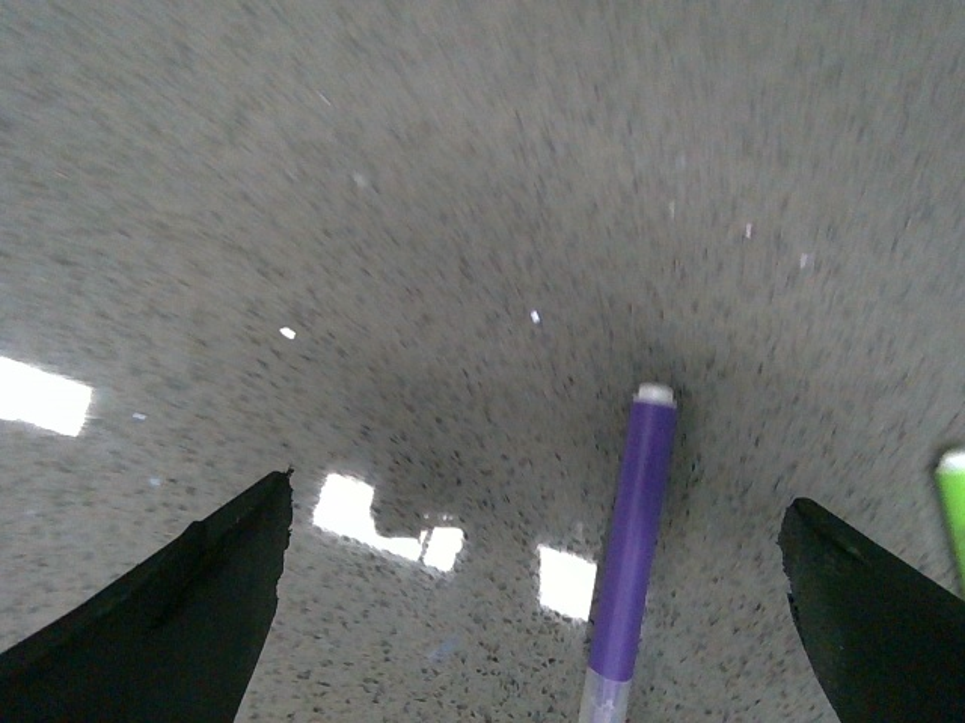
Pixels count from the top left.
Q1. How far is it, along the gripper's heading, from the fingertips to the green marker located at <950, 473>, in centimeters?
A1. 8

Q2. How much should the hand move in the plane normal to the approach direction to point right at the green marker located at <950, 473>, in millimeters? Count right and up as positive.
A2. 154, -66

